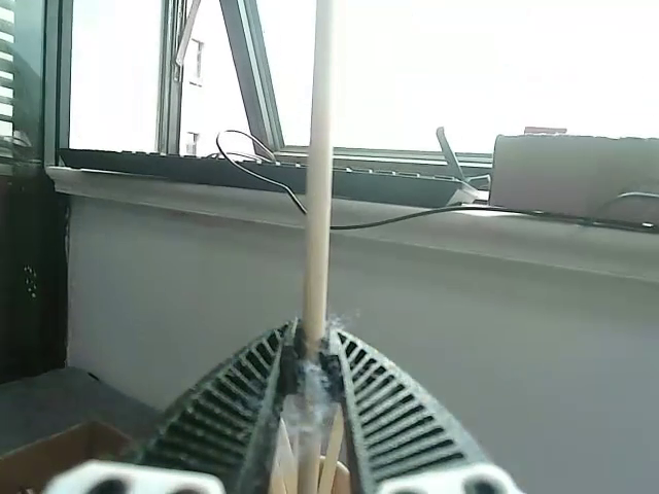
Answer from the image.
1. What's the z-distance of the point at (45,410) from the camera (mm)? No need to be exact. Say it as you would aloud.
Five hundred nineteen millimetres
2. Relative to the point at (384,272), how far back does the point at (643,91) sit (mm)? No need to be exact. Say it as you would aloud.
One hundred ninety-five millimetres
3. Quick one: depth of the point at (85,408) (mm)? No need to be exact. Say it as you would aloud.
Five hundred thirty-two millimetres
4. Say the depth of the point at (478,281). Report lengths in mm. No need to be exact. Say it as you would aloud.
Three hundred fifty-five millimetres
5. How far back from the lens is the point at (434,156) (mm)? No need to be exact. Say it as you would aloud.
Seven hundred thirty-nine millimetres
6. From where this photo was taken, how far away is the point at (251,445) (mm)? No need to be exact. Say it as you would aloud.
Eighty-five millimetres
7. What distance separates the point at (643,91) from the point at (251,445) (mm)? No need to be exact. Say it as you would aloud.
Six hundred eighty-four millimetres
